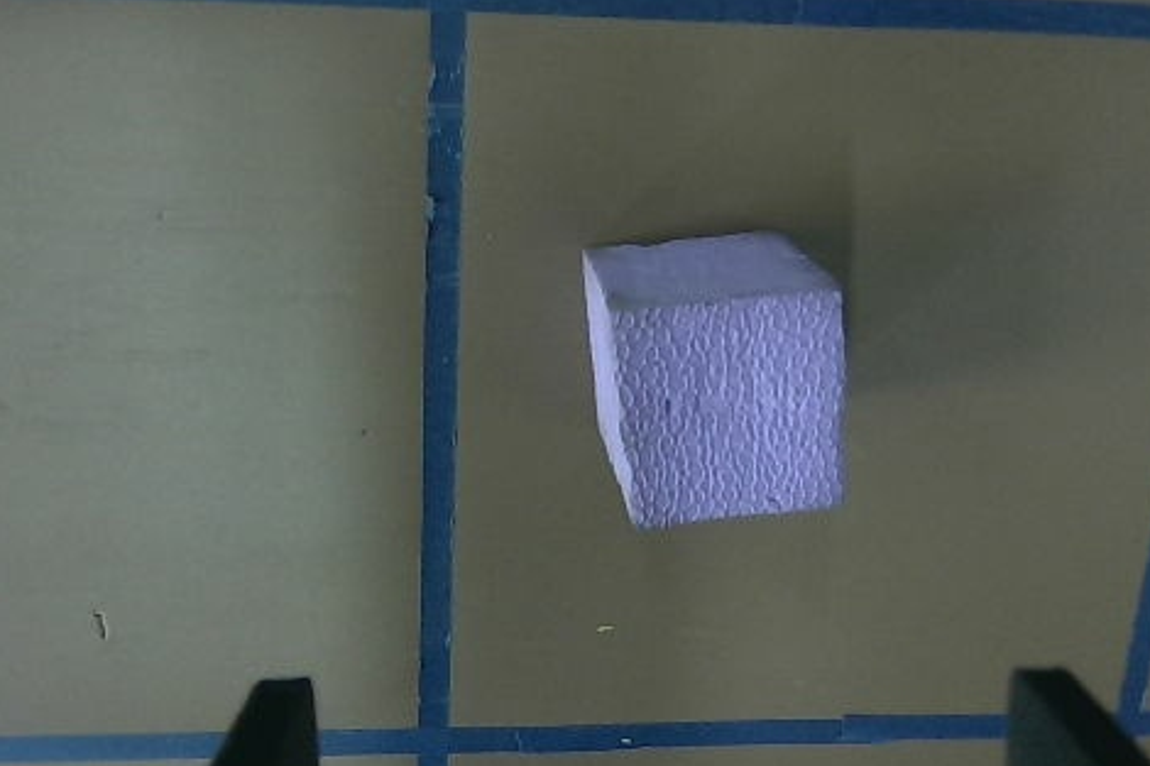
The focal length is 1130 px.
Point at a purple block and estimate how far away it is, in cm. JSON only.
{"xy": [715, 378], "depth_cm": 27.8}
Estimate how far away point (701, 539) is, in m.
0.36
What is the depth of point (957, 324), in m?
0.35
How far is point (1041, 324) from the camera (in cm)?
34.8
